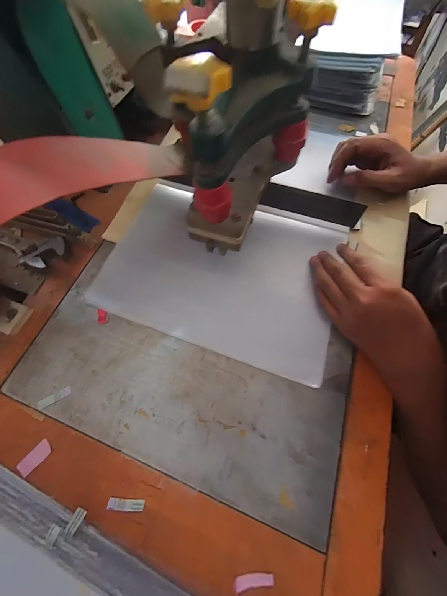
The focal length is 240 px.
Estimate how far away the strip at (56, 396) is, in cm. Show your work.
Endpoints: (37, 408), (71, 388)
True span ~ 4.7 cm
Span in the image = sqrt((71 - 37)**2 + (408 - 388)**2) = 39 px
Depth = focal length * true span / span in the image = 240 * 4.7 / 39 = 28.9 cm
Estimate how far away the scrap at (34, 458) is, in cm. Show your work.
Endpoints: (18, 474), (50, 443)
True span ~ 4.8 cm
Span in the image = sqrt((50 - 18)**2 + (474 - 443)**2) = 45 px
Depth = focal length * true span / span in the image = 240 * 4.8 / 45 = 25.6 cm
